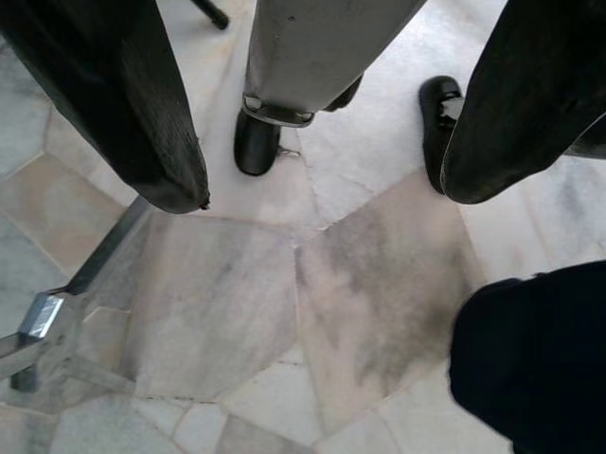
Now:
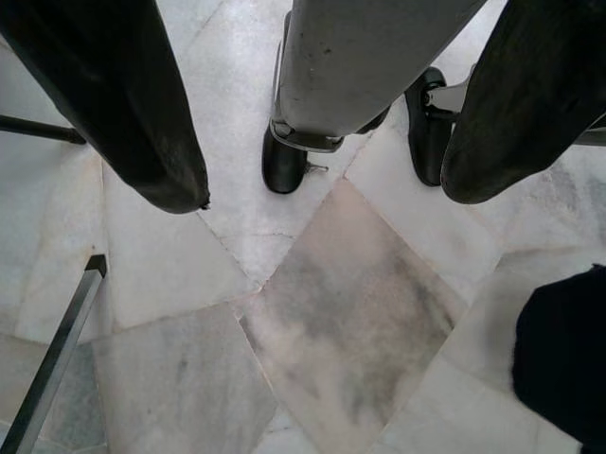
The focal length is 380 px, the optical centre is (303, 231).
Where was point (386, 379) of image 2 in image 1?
[403, 357]
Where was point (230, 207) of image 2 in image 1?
[328, 142]
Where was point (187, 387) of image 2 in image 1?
[223, 290]
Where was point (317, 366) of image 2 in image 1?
[347, 319]
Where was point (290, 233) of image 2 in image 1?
[372, 188]
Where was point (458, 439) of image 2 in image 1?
[444, 437]
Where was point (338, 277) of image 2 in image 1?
[398, 246]
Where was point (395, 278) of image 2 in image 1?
[447, 268]
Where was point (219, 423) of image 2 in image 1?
[238, 335]
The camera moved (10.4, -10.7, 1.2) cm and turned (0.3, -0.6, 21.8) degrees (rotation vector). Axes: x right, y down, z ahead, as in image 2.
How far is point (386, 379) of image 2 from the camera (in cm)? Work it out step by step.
In image 1: (403, 357)
Lens distortion: small
Without the rotation = (403, 357) rotated by (-0.3, 0.6, -21.8) degrees = (448, 312)
Shift in y = 312 - 379 = -67 px
Pixels from centre = 312 - 231 = 81 px
Depth = (focal length × move down - pixels from centre × move ahead) / shift = (380 × (-10.7) - 81 × 1.2) / (-67) = (-4066 - 97.2) / (-67) = -4163.2 / (-67) = 62.1 cm
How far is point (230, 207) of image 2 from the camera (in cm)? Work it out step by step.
In image 1: (328, 142)
Lens distortion: small
Without the rotation = (328, 142) rotated by (-0.3, 0.6, -21.8) degrees = (297, 140)
Shift in x = 297 - 230 = 67 px
Pixels from centre = 297 - 303 = -6 px
Depth = (focal length × move right - pixels from centre × move ahead) / shift = (380 × 10.4 - (-6) × 1.2) / 67 = (3952 - (-7.2)) / 67 = 3959.2 / 67 = 59.1 cm
